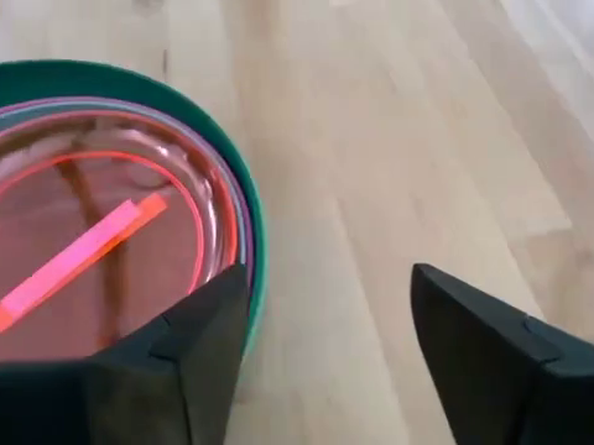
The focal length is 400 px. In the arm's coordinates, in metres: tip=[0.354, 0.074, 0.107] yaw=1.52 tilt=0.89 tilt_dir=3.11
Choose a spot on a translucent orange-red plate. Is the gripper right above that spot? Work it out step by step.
Translucent orange-red plate: pixel (67, 235)
Where the gripper would land: (318, 371)
Gap right in the image ≈ -0.127 m
Gap up in the image ≈ 0.060 m
Image right, in the arm's axes = (cos(yaw), sin(yaw)) = (cos(1.52), sin(1.52)) = (0.051, 0.999)
Image up, in the arm's axes = (-sin(yaw), cos(yaw)) = (-0.999, 0.051)
Move = gap right · image right + gap up · image up = -0.127 · (0.051, 0.999) + 0.060 · (-0.999, 0.051) = (-0.066, -0.124) m
New position = tip + move = (0.354, 0.074) + (-0.066, -0.124) = (0.288, -0.050) m
Distance to move = √((-0.066)² + (-0.124)²) = 0.140 m
Lined up (within 0.02 m)? 0.140 ≥ 0.02, so no
